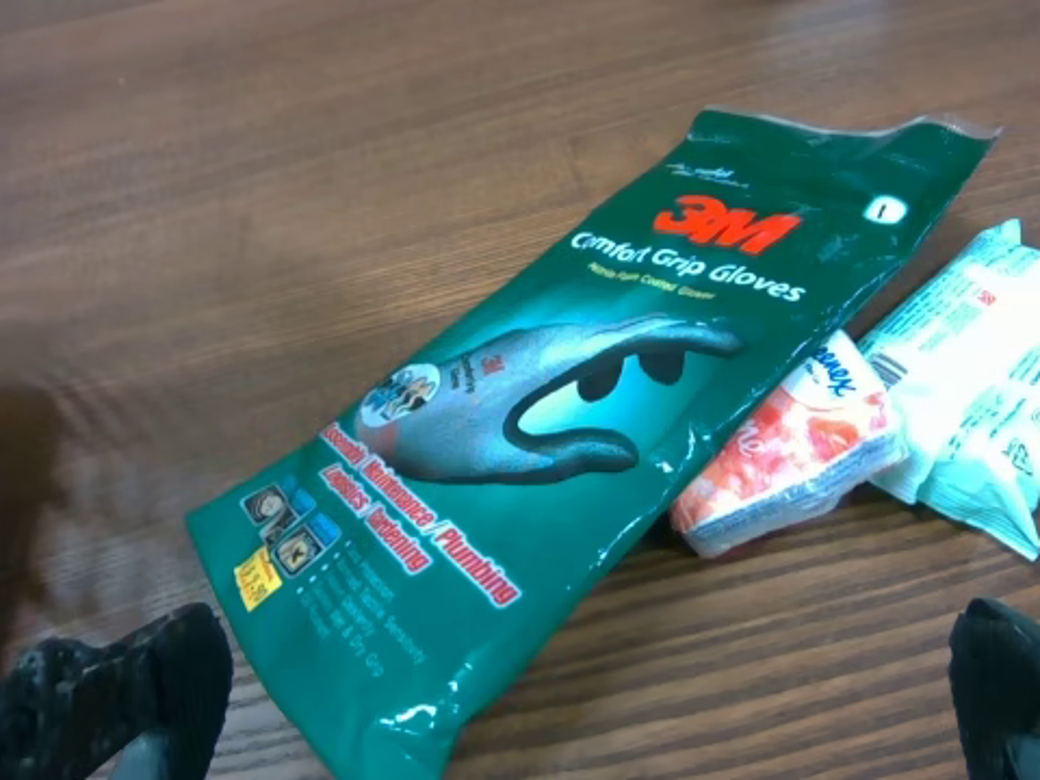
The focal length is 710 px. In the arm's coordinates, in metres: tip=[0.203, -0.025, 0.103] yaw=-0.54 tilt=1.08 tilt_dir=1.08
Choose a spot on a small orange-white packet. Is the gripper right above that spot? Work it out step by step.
Small orange-white packet: at (820, 436)
Spot straight below the gripper: (636, 767)
Offset right in the image ≈ 0.056 m
Offset up in the image ≈ 0.079 m
Image right, in the arm's axes = (cos(yaw), sin(yaw)) = (cos(-0.54), sin(-0.54)) = (0.858, -0.514)
Image up, in the arm's axes = (-sin(yaw), cos(yaw)) = (0.514, 0.858)
Move = offset right · image right + offset up · image up = 0.056 · (0.858, -0.514) + 0.079 · (0.514, 0.858) = (0.089, 0.039) m
Goal = tip + move = (0.203, -0.025) + (0.089, 0.039) = (0.292, 0.014) m
Length of the move = √(0.089² + 0.039²) = 0.097 m
Lined up (within 0.02 m)? 0.097 ≥ 0.02, so no
